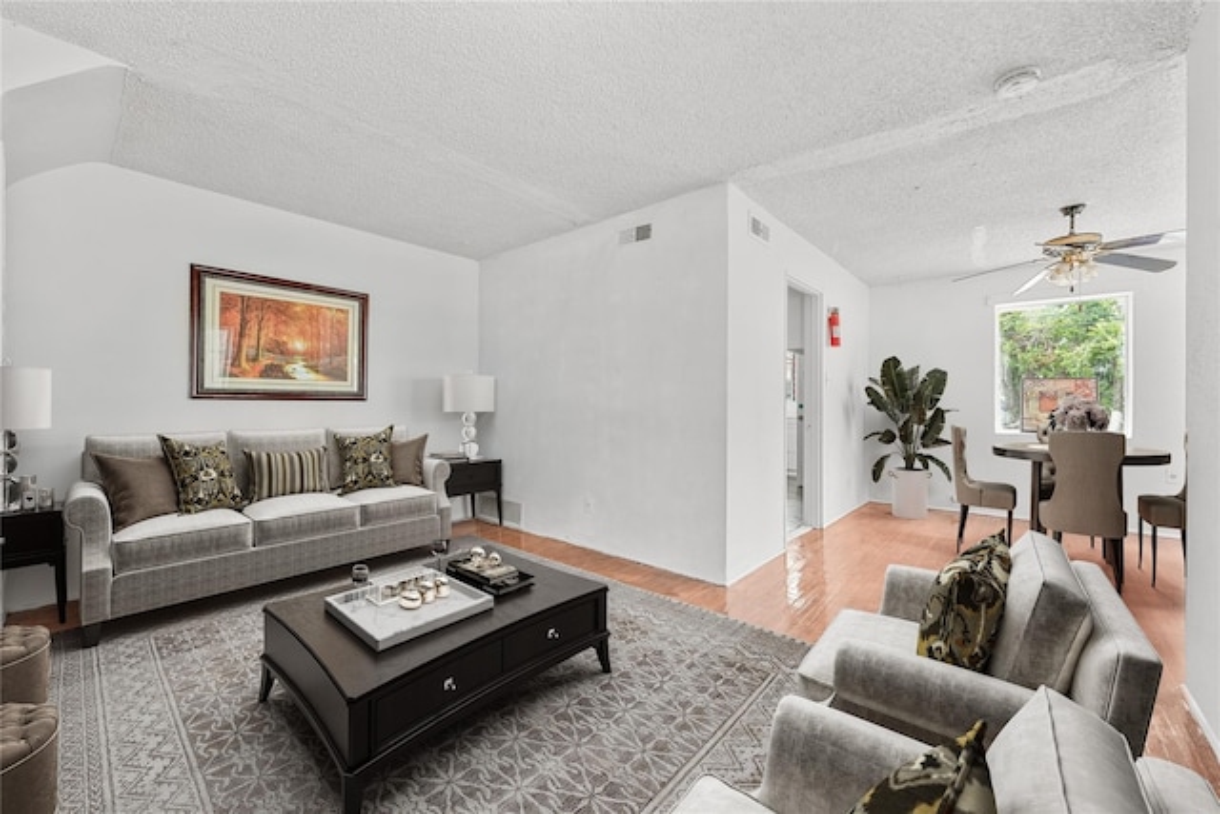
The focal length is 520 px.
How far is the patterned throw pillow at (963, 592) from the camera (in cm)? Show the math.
Opposite edges: (1002, 530), (963, 669)
Real size ≈ 39.7 cm
Apparent size = √((1002 − 963)² + (669 − 530)²) = 144 px
Distance from the camera = focal length × real size ÷ apparent size = 520 × 39.7 ÷ 144 = 143.4 cm
